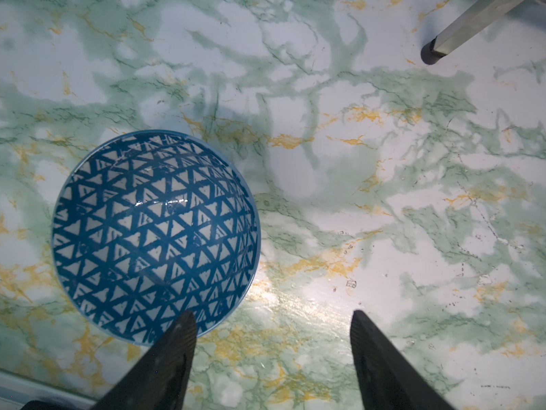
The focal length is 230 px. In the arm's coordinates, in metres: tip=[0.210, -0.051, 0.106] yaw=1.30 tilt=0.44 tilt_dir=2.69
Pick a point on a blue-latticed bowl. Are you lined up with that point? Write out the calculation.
Blue-latticed bowl: at (149, 231)
Going straight down, the gripper lands at: (258, 252)
Gap right in the picture ≈ -0.084 m
Gap up in the picture ≈ 0.020 m
Picture right, in the arm's axes = (cos(yaw), sin(yaw)) = (cos(1.30), sin(1.30)) = (0.267, 0.964)
Picture up, in the arm's axes = (-sin(yaw), cos(yaw)) = (-0.964, 0.267)
Move = gap right · picture right + gap up · picture up = -0.084 · (0.267, 0.964) + 0.020 · (-0.964, 0.267) = (-0.042, -0.076) m
New position = tip + move = (0.210, -0.051) + (-0.042, -0.076) = (0.168, -0.127) m
Length of the move = √((-0.042)² + (-0.076)²) = 0.087 m
Lined up (within 0.02 m)? 0.087 ≥ 0.02, so no
